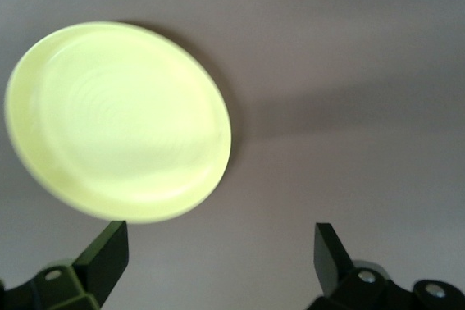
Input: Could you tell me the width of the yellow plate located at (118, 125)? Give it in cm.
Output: 18.8 centimeters
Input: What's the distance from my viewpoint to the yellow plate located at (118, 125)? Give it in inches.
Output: 10.9 inches
